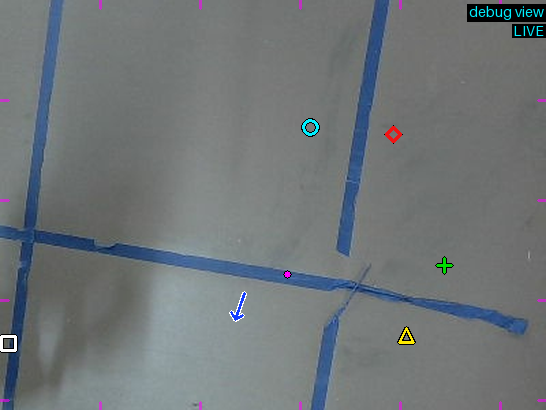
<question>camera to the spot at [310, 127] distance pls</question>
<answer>Looking through the camera, the spot at [310, 127] is about 0.463 m away.</answer>
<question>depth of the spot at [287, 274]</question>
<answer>In this image, the depth of the spot at [287, 274] is roughly 0.466 m.</answer>
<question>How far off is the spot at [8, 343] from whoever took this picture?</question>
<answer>From the viewpoint of this photo, the spot at [8, 343] is 0.495 m away.</answer>
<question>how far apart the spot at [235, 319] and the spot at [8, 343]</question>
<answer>In the real scene, the spot at [235, 319] and the spot at [8, 343] are separated by 0.184 m, point to point.</answer>
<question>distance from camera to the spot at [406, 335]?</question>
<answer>Relative to the camera, the spot at [406, 335] sits at a depth of 0.455 m.</answer>
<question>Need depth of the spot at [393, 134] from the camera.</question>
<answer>The spot at [393, 134] appears at a camera distance of 0.455 m.</answer>
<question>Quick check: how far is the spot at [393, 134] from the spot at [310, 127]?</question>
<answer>Measured point to point, the spot at [393, 134] and the spot at [310, 127] are 0.059 m apart.</answer>
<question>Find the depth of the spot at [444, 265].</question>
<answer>From the viewpoint of this photo, the spot at [444, 265] is 0.452 m away.</answer>
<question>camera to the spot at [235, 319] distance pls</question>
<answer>The picture puts the spot at [235, 319] at a depth of 0.471 m.</answer>
